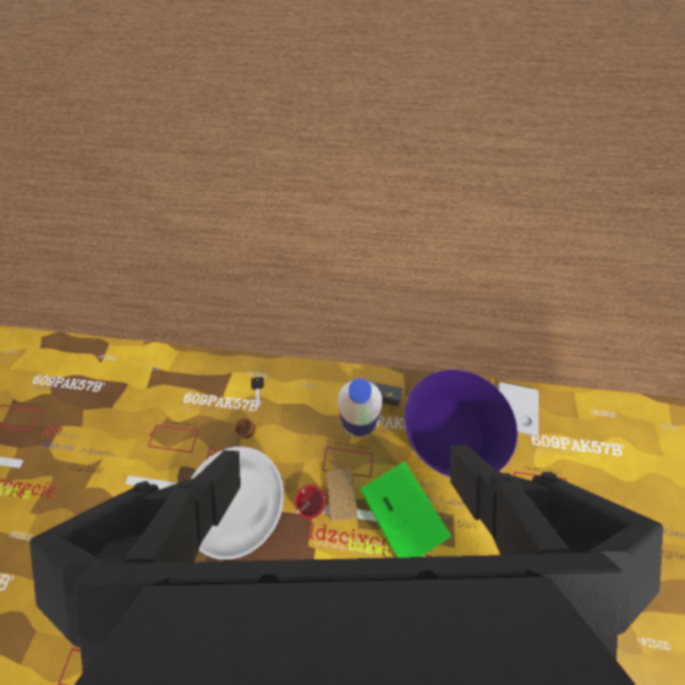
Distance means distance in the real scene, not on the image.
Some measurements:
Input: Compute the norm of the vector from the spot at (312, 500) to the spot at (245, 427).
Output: 16.2 centimetres
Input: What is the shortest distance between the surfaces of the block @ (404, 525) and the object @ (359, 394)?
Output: 6.5 centimetres
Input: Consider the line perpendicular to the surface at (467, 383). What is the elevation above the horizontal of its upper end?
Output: 13 degrees
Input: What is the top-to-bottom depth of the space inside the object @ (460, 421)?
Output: 8.0 centimetres
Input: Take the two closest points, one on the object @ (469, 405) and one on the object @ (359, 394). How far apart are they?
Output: 3.5 centimetres
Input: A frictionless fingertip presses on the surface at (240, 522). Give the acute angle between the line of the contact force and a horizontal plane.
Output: 81 degrees
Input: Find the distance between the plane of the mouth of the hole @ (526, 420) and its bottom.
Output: 0.6 centimetres
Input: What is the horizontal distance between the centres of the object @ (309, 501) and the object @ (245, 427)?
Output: 15.9 centimetres
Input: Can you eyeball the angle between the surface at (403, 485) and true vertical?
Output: 90 degrees
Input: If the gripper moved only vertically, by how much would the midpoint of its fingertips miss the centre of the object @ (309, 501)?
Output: 6.5 centimetres
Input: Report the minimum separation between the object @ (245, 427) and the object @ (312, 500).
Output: 12.1 centimetres
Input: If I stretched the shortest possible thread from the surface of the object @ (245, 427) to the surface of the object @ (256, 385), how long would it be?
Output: 2.6 centimetres
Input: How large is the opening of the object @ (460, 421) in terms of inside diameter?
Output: 15.4 centimetres
